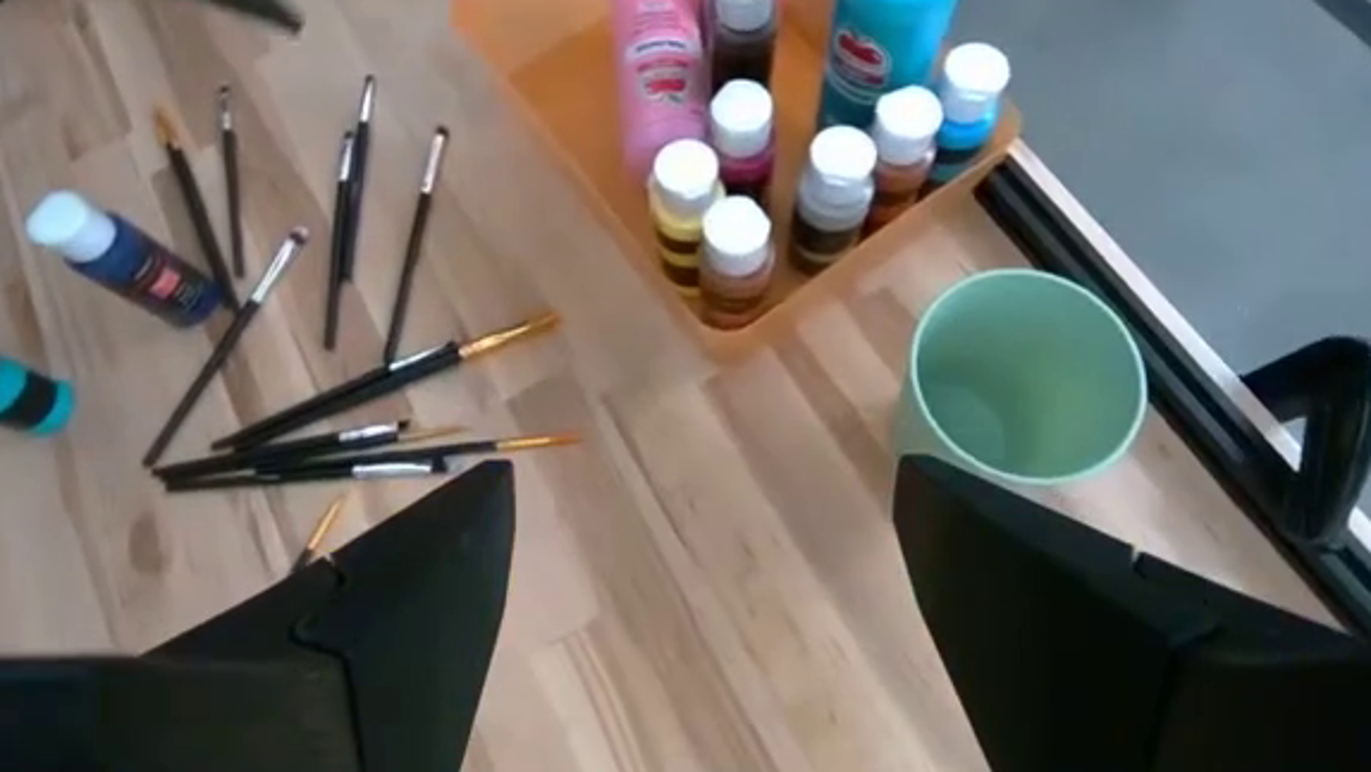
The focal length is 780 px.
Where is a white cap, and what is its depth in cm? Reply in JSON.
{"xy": [70, 228], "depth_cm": 34.9}
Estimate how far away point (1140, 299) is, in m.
0.38
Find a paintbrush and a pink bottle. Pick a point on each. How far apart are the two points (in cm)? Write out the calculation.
Paintbrush: pixel (292, 242), depth ≈ 44.7 cm
Pink bottle: pixel (660, 63), depth ≈ 40.9 cm
Offset in the image plane ≈ 23.0 cm
Depth offset = 44.7 − 40.9 = 3.8 cm
Distance = √(offset in the image plane² + depth offset²) = √(23.0² + 3.8²) = 23.3 cm
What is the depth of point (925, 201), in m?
0.34
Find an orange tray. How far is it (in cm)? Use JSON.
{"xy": [531, 8], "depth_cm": 45.3}
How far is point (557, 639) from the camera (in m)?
0.36
